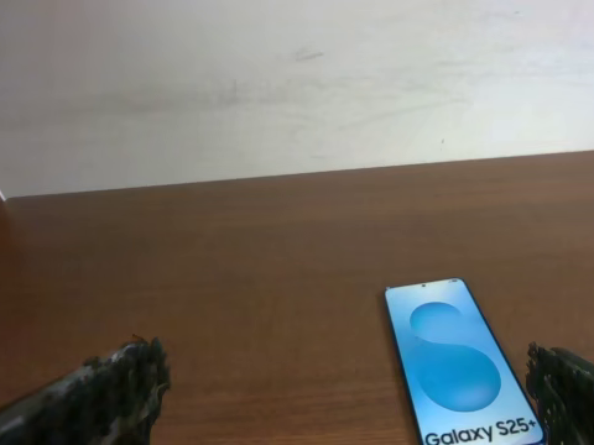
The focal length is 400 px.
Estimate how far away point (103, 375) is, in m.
0.074
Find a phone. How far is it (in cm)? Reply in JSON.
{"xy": [472, 407], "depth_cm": 25.8}
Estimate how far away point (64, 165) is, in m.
0.611
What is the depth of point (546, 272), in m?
0.380
